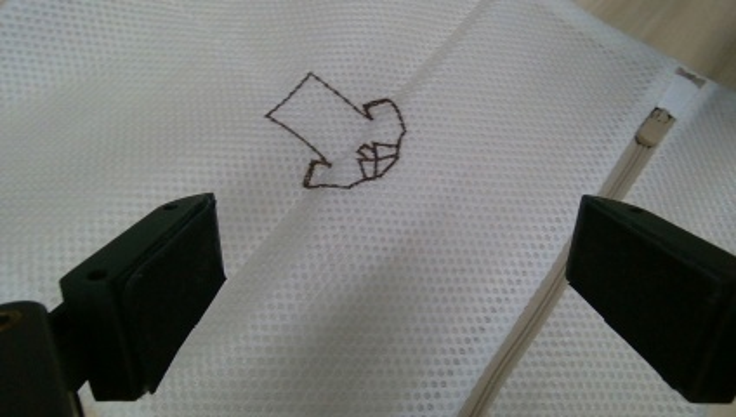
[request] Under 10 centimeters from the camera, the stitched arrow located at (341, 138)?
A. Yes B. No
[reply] B
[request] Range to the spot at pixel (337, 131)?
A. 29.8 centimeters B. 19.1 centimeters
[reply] B
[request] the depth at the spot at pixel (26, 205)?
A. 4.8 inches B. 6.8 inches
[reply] B
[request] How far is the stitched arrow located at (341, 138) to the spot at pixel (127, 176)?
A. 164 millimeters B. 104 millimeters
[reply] B
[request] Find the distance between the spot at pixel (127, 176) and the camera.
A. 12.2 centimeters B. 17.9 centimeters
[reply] B
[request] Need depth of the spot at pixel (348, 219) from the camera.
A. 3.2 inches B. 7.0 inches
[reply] B
